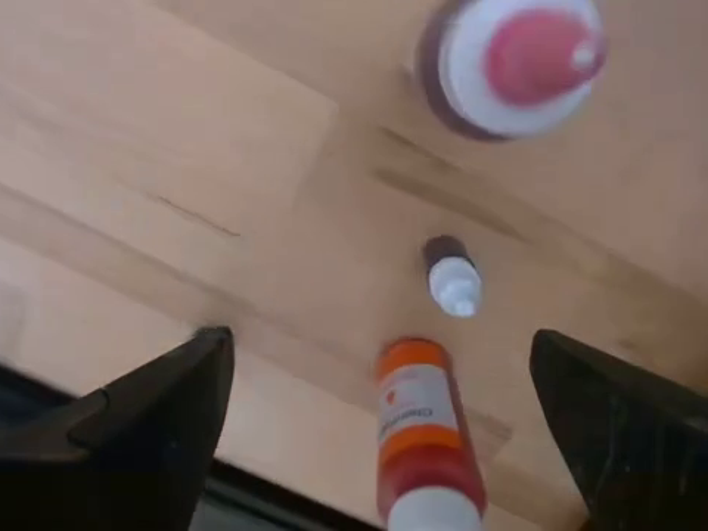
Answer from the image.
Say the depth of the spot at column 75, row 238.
8.1 in
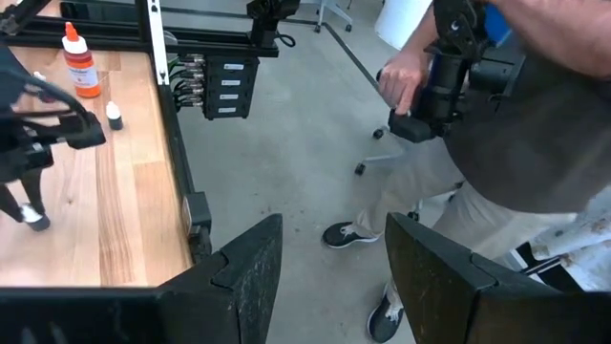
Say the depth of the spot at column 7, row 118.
10.2 in
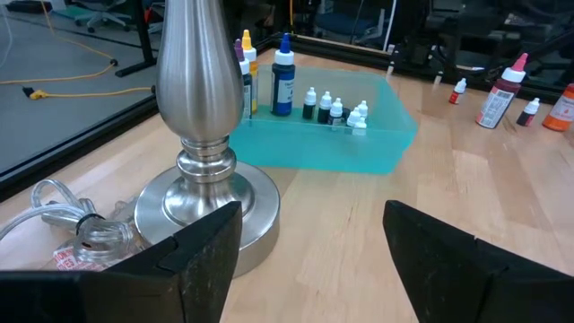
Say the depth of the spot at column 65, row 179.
12.3 in
